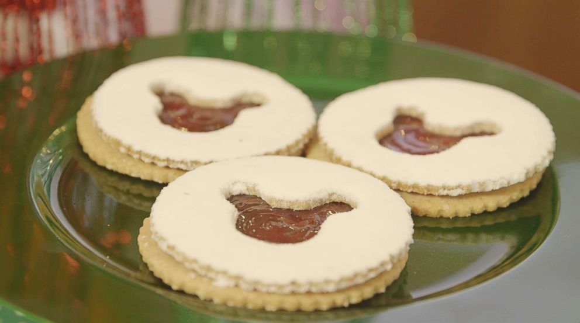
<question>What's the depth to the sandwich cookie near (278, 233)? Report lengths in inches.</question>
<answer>13.3 in</answer>
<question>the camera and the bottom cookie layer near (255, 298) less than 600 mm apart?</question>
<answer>Yes</answer>
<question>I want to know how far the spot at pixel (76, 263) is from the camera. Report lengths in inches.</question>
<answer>13.1 in</answer>
